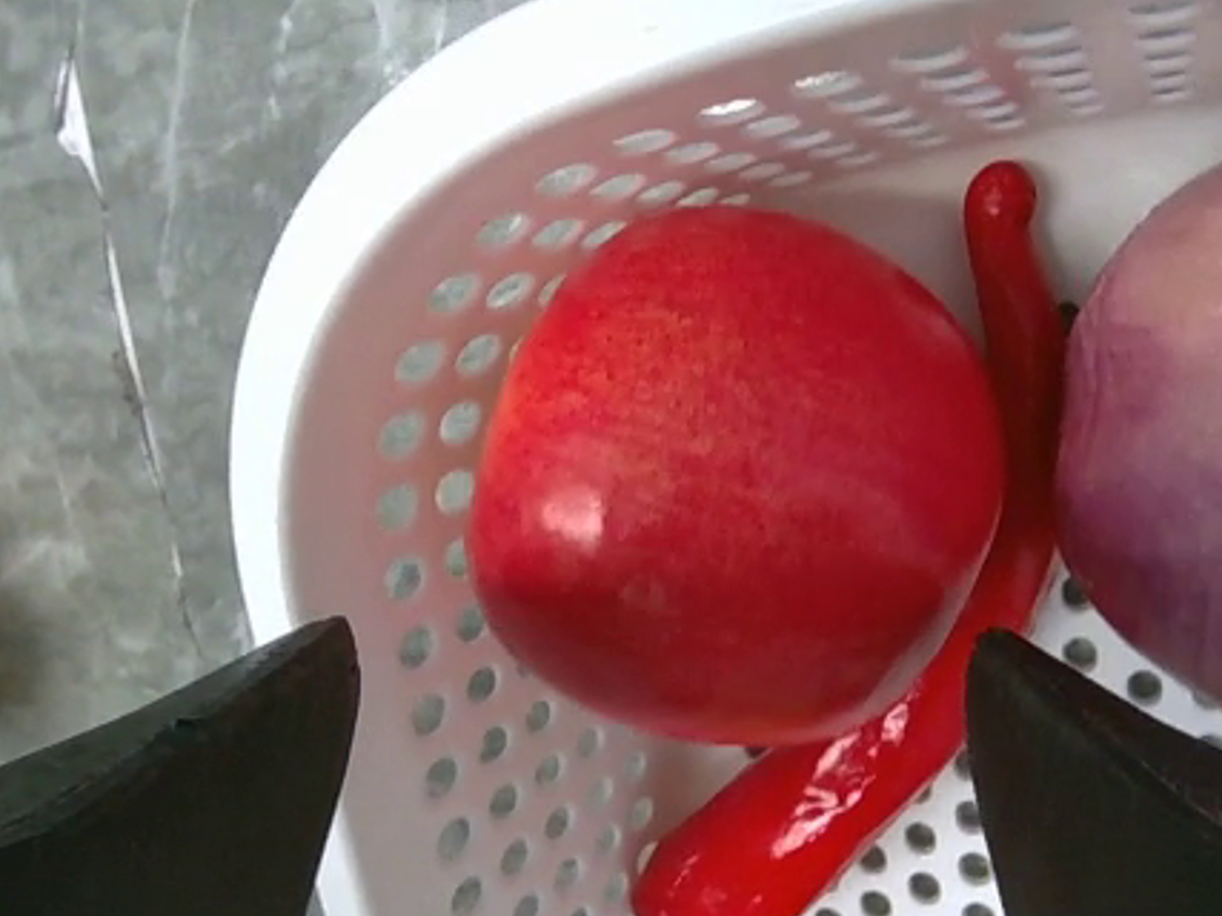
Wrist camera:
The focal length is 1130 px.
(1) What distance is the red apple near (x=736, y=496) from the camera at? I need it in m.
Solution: Around 0.134 meters
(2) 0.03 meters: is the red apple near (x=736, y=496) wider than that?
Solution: Yes
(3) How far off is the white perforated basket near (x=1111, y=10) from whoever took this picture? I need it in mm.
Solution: Around 107 millimeters
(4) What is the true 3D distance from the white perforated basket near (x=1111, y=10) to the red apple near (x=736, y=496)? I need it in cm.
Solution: Around 6.4 centimeters
